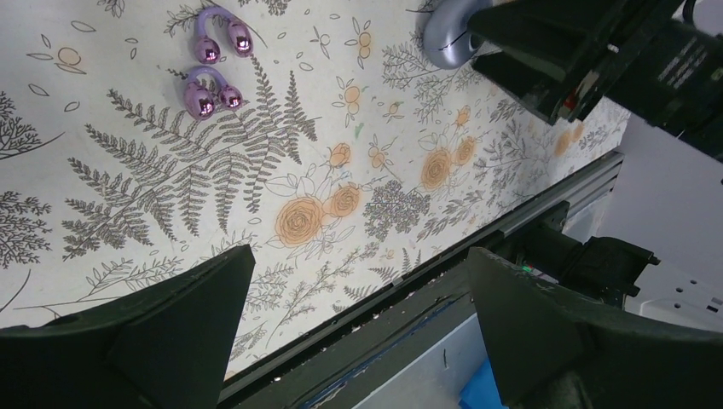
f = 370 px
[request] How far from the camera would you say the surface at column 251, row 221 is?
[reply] I'd estimate 247 millimetres.
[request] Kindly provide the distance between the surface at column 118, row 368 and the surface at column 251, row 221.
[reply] approx 182 millimetres
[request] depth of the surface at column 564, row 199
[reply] Estimated at 577 millimetres.
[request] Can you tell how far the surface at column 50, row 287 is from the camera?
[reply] Its depth is about 188 millimetres.
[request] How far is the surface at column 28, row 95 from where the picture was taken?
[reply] 155 millimetres.
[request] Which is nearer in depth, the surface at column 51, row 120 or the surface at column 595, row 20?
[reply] It looks like the surface at column 51, row 120 is nearer.
